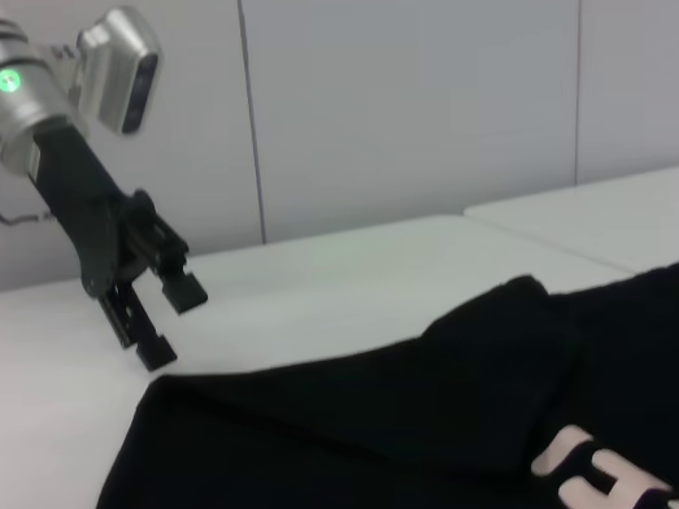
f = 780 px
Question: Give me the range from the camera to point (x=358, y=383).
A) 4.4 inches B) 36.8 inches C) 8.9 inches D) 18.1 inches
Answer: D) 18.1 inches

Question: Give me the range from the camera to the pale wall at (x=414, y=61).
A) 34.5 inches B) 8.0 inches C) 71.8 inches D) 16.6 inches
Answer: A) 34.5 inches

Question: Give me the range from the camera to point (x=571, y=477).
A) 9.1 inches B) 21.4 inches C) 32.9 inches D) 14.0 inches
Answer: D) 14.0 inches

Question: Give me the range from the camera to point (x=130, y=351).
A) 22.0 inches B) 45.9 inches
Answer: A) 22.0 inches

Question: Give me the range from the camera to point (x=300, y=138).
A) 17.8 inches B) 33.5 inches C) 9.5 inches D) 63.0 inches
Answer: B) 33.5 inches

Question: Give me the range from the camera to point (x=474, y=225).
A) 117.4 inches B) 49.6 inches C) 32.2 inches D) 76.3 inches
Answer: C) 32.2 inches

